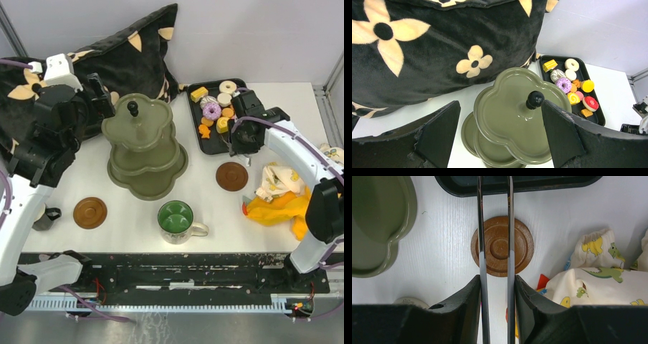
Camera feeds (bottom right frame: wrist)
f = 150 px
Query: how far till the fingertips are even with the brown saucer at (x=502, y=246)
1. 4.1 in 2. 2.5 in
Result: 1. 4.1 in
